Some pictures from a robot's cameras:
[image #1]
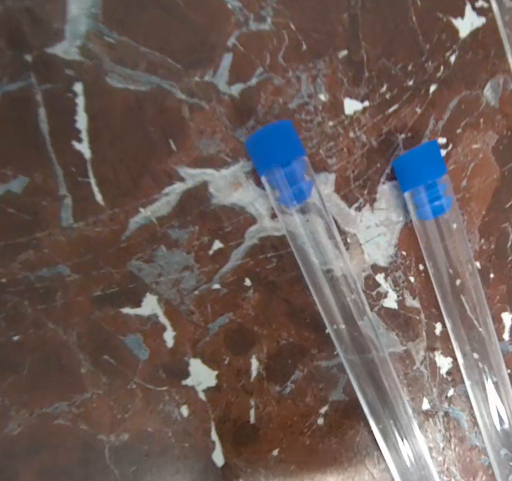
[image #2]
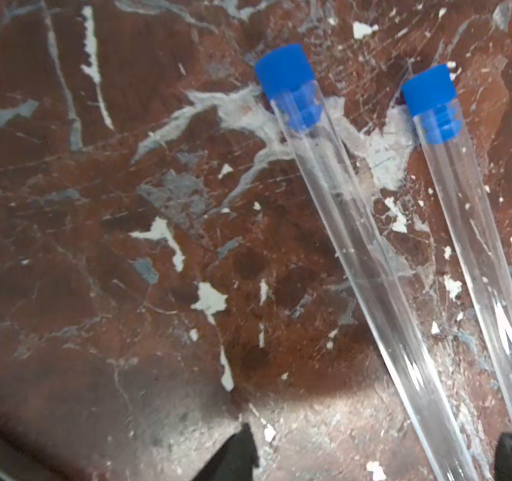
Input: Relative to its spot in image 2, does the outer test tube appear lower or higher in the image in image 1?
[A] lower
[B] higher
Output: [A] lower
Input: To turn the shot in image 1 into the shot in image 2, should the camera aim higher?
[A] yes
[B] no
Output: [B] no
